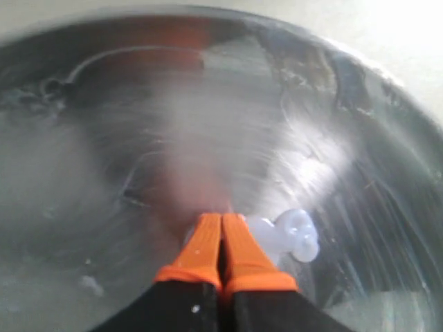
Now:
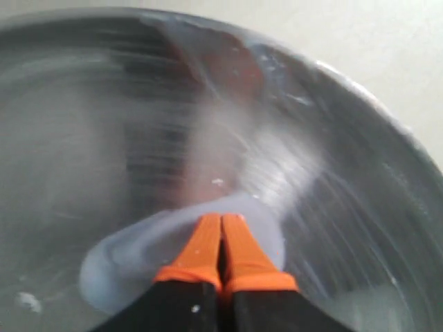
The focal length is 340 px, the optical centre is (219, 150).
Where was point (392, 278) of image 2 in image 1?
[423, 282]
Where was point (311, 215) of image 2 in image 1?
[359, 215]
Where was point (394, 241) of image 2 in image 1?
[430, 246]
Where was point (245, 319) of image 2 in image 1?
on the gripper
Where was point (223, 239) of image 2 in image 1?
on the gripper
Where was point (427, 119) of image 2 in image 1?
out of view
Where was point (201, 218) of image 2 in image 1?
moved
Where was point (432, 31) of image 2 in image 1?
out of view
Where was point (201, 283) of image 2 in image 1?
on the gripper
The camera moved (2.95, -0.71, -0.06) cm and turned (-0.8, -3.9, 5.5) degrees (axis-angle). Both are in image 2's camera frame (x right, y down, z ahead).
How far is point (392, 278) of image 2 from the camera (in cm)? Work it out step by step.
In image 1: (423, 282)
Lens distortion: small
Corrected for the turn = (423, 282) rotated by (0.8, 3.9, -5.5) degrees = (467, 260)
Shift in x = 467 - 392 = 75 px
Pixels from centre = 467 - 219 = 248 px
Depth = (focal length * move right - pixels from centre * move ahead) / shift = (340 * 2.95 - 248 * (-0.06)) / 75 = (1003 - (-14.88)) / 75 = 1017.88 / 75 = 13.6 cm
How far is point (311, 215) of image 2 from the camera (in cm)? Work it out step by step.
In image 1: (359, 215)
Lens distortion: small
Corrected for the turn = (359, 215) rotated by (0.8, 3.9, -5.5) degrees = (392, 197)
Shift in x = 392 - 311 = 81 px
Pixels from centre = 392 - 219 = 173 px
Depth = (focal length * move right - pixels from centre * move ahead) / shift = (340 * 2.95 - 173 * (-0.06)) / 81 = (1003 - (-10.38)) / 81 = 1013.38 / 81 = 12.5 cm
